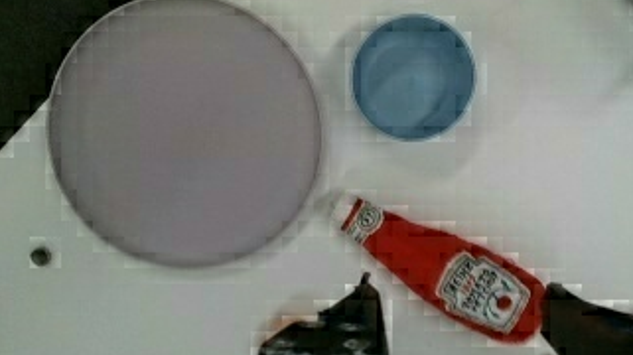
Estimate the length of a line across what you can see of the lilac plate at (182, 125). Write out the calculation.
Real size: about 23.7 cm
Edges: (48, 130), (320, 130)
Apparent size = 320 - 48 = 272 px
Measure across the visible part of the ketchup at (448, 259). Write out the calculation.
Real size: about 6.4 cm
Edges: (427, 302), (460, 237)
Apparent size = sqrt((460 - 427)^2 + (302 - 237)^2) = 73 px
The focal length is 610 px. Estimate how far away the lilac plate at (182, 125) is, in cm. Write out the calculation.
Distance from the camera = focal length * real size / apparent size = 610 * 23.7 / 272 = 53.2 cm
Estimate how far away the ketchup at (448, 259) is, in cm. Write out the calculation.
Distance from the camera = focal length * real size / apparent size = 610 * 6.4 / 73 = 53.5 cm
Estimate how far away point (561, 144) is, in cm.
57.3
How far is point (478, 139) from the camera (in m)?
0.57
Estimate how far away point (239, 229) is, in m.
0.55
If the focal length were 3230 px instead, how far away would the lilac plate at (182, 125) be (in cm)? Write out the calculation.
Distance from the camera = focal length * real size / apparent size = 3230 * 23.7 / 272 = 281.4 cm
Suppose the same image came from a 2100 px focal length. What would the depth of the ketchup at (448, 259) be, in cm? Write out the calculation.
Distance from the camera = focal length * real size / apparent size = 2100 * 6.4 / 73 = 184.1 cm
